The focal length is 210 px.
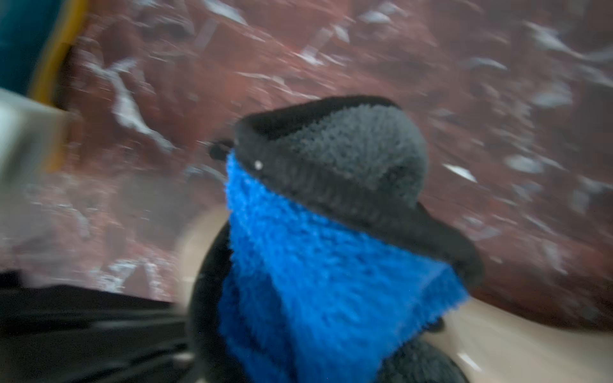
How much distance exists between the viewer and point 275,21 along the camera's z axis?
0.139 metres

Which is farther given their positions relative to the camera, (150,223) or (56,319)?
(150,223)

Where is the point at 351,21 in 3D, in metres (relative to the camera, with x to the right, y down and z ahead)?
(0.030, -0.092, 0.126)

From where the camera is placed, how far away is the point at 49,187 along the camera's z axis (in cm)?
22.1

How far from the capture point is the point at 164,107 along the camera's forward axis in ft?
0.559

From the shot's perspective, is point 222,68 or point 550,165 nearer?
point 550,165

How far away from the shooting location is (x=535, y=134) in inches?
4.22

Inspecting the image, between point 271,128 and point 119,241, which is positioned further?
point 119,241

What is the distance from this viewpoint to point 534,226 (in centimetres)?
11.0

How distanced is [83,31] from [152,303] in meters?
0.235

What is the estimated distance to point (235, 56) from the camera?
149mm

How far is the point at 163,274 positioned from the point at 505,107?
259 millimetres

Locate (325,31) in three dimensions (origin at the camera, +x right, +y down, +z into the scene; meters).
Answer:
(0.015, -0.090, 0.131)

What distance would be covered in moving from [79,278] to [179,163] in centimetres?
17.4

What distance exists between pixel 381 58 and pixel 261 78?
0.076 m

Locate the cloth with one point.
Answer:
(325, 159)

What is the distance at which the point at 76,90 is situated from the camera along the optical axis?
197 millimetres

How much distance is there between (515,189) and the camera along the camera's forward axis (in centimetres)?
11.1
